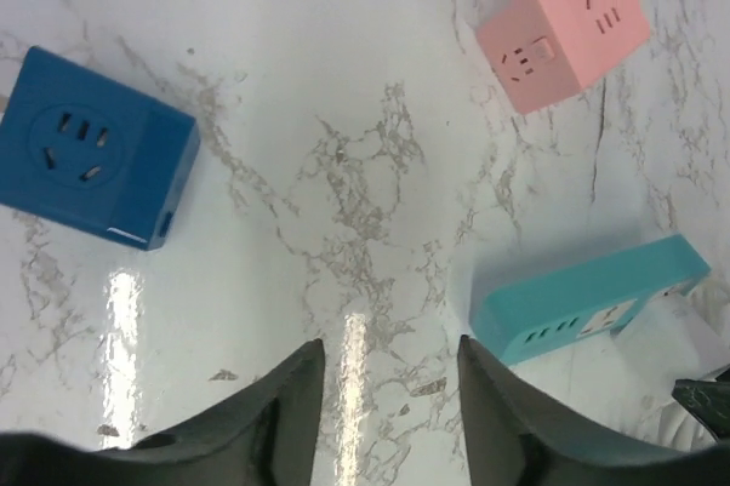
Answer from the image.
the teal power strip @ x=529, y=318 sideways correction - 7.8 cm right
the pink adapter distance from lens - 25.0 cm
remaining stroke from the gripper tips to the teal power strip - 7.9 cm
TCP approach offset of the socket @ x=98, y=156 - 7.2 cm
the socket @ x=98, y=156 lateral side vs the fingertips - left
